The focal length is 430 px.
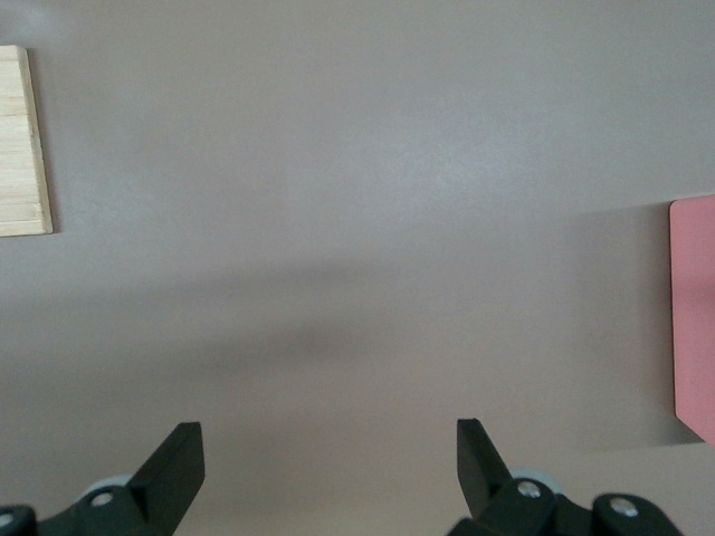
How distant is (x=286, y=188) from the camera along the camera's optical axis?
1.868 feet

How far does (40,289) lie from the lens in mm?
595

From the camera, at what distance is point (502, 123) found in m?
0.552

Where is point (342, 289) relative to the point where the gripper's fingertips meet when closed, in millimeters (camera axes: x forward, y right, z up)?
(421, -13, 33)

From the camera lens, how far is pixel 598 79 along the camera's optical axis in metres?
0.542

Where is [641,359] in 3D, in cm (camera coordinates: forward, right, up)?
(58.7, 38.5, -12.2)

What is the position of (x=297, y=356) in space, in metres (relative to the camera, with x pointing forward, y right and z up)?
(0.598, -0.086, -0.120)

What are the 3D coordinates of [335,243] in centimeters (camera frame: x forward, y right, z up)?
(57.7, -3.3, 3.4)

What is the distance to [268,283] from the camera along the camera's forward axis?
23.08 inches

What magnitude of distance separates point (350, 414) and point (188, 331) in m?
0.254

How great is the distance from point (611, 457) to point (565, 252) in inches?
11.84

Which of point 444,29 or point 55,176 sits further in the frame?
point 55,176

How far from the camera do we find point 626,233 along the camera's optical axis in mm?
566

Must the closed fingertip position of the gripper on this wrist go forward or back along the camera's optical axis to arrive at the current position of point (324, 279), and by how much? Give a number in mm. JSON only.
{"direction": "forward", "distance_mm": 420}

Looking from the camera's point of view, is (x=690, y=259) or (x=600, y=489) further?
(x=600, y=489)

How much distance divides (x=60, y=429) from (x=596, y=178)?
82.2 cm

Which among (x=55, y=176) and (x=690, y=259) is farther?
(x=55, y=176)

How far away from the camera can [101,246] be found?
58.6 cm

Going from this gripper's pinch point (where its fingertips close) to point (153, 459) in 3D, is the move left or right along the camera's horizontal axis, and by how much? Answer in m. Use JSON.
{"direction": "left", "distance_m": 0.053}

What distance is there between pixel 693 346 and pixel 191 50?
742mm

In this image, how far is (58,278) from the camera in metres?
0.592

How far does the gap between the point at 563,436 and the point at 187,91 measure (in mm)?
692

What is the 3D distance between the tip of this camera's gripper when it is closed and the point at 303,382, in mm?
454

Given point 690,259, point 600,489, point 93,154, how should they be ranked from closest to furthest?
1. point 690,259
2. point 93,154
3. point 600,489

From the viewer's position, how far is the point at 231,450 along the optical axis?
2.024 ft

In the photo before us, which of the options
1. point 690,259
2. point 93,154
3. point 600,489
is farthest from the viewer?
point 600,489

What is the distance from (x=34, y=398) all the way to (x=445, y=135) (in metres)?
0.682
